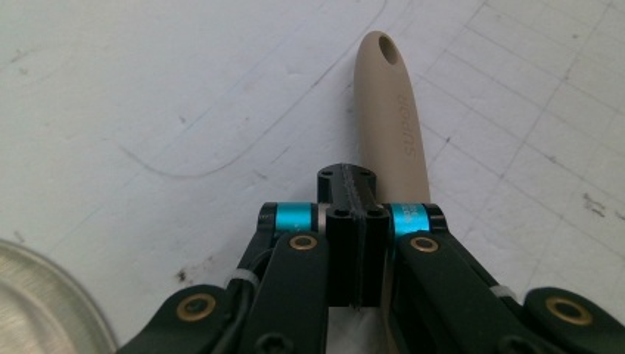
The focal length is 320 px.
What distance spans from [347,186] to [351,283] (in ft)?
0.079

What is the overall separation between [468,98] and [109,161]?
14.3 centimetres

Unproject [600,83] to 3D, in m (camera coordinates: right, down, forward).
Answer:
(0.124, -0.040, 0.136)

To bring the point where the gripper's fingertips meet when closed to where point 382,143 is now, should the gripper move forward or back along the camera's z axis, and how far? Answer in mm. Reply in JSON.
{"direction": "back", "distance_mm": 21}

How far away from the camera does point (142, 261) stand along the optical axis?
10.5cm

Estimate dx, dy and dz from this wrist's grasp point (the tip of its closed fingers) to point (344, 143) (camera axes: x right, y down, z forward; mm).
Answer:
(2, -20, 9)

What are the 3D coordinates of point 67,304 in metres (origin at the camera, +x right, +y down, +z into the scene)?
(-0.075, 0.039, 0.097)

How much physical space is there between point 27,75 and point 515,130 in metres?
0.199

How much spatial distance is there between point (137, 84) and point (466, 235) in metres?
0.139

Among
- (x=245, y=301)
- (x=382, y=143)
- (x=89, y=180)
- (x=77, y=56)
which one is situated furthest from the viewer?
(x=77, y=56)

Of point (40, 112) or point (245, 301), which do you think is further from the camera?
point (40, 112)

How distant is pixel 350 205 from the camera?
0.246ft

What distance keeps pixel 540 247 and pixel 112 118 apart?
0.164m

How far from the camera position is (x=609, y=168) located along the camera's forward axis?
121 mm

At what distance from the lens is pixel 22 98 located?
127 millimetres

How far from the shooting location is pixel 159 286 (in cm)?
10.2

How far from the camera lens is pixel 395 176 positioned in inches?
3.57

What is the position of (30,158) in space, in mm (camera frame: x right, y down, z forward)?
(-105, -7, 117)

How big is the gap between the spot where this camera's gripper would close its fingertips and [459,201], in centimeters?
4.3

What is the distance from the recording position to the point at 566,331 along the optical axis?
4.7 cm

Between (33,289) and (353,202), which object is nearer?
(353,202)

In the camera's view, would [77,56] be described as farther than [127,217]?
Yes

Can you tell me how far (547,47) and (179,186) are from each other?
16.8cm

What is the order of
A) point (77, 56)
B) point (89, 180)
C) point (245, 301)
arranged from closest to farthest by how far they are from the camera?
point (245, 301) < point (89, 180) < point (77, 56)

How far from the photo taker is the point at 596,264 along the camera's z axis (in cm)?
10.8

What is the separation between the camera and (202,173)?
0.117 meters

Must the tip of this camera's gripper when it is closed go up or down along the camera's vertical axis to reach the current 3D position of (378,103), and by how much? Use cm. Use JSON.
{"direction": "up", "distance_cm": 2.9}
